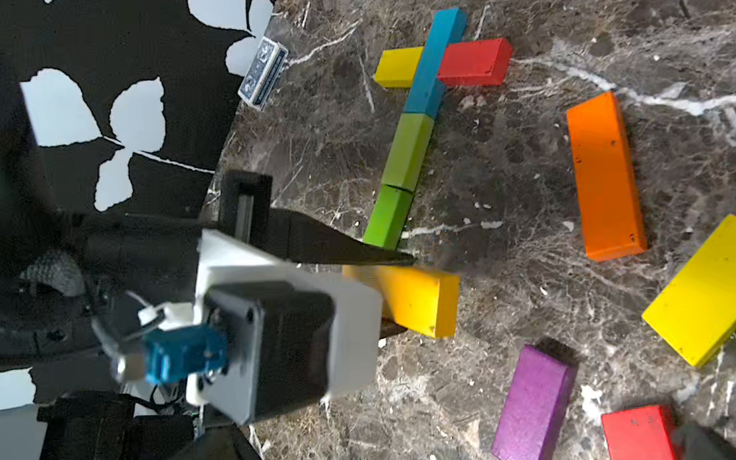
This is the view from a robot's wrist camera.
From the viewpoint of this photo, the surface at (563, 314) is 24.2 centimeters away.
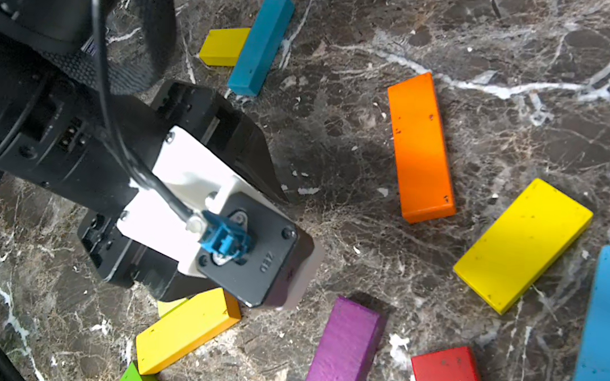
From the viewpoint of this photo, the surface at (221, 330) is 27.1 centimeters away.
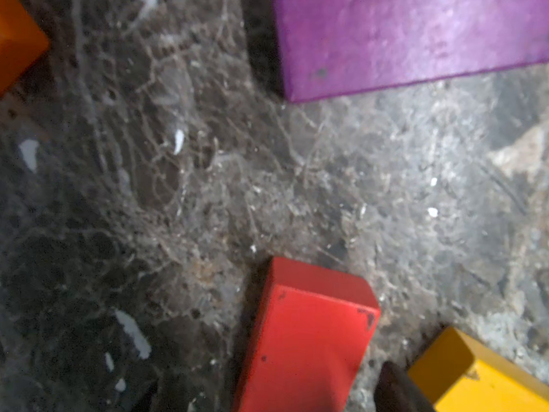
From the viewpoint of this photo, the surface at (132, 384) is 11.1 centimeters away.
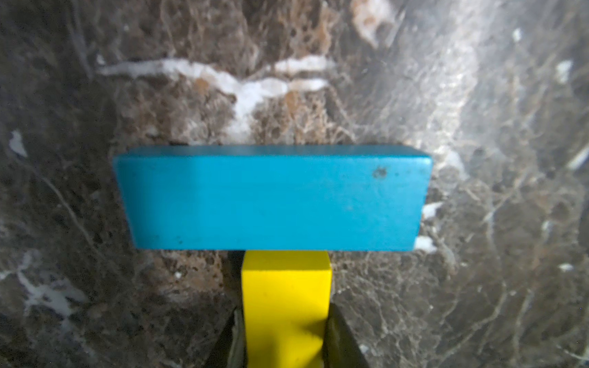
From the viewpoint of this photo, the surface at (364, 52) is 6.9 centimeters away.
